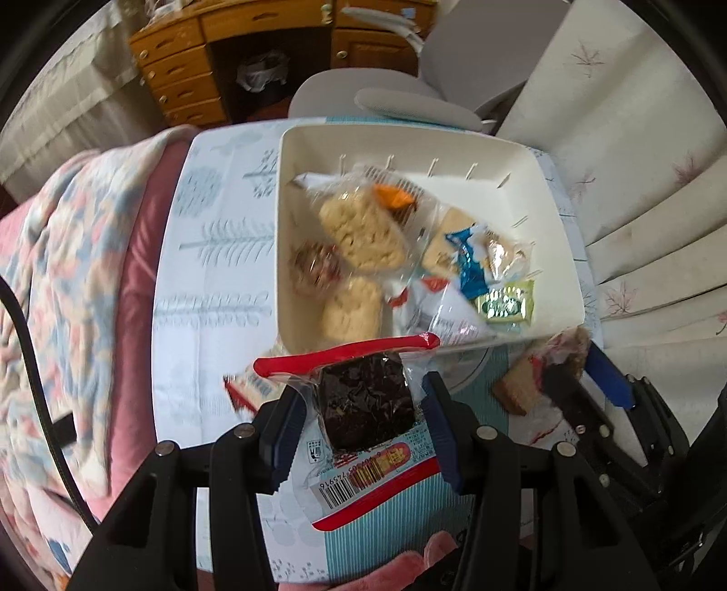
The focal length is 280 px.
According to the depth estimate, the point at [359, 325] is 26.8 cm from the camera.
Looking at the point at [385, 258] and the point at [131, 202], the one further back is the point at [131, 202].
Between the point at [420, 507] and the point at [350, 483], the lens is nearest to the point at [350, 483].
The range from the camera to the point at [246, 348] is 28.5 cm.
